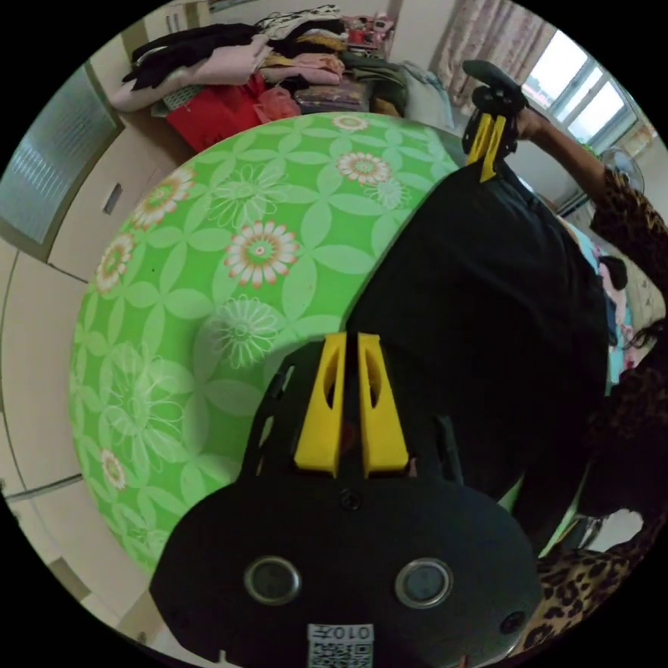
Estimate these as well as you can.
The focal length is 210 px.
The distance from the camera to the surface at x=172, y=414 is 14 cm.
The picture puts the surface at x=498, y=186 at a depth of 20 cm.
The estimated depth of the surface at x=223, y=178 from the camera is 19 cm.
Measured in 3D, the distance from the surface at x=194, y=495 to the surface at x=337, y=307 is 21 cm.
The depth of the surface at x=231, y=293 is 16 cm.
